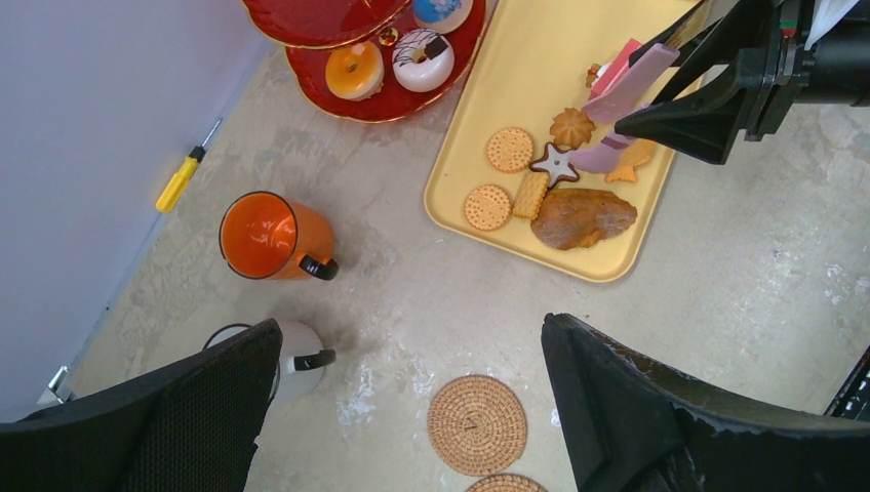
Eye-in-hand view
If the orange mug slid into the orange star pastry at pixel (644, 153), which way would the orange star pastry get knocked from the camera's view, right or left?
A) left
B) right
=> B
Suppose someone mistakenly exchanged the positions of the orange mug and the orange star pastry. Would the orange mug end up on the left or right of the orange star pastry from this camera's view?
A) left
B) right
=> B
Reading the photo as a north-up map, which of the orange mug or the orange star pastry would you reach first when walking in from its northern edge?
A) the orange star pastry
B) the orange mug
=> A
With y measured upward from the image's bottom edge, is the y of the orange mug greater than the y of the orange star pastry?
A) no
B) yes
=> A
